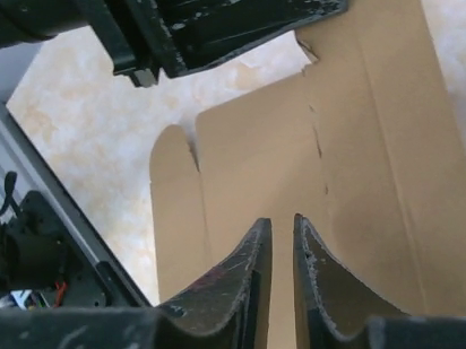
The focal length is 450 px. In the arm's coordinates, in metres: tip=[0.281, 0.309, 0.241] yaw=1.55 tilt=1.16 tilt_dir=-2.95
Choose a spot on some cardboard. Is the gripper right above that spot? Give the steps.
Cardboard: pixel (351, 145)
Spot straight below the gripper: (408, 253)
Error right in the picture ≈ 0.013 m (measured parallel to the ground, though from here the point appears left of the landing spot)
Error up in the picture ≈ 0.037 m
Picture right, in the arm's axes = (cos(yaw), sin(yaw)) = (cos(1.55), sin(1.55)) = (0.021, 1.000)
Picture up, in the arm's axes = (-sin(yaw), cos(yaw)) = (-1.000, 0.021)
Move = error right × picture right + error up × picture up = 0.013 × (0.021, 1.000) + 0.037 × (-1.000, 0.021) = (-0.037, 0.014) m
Target = tip + move = (0.281, 0.309) + (-0.037, 0.014) = (0.244, 0.323) m
Distance to move = √((-0.037)² + 0.014²) = 0.040 m
Lined up (within 0.02 m)? 0.040 ≥ 0.02, so no
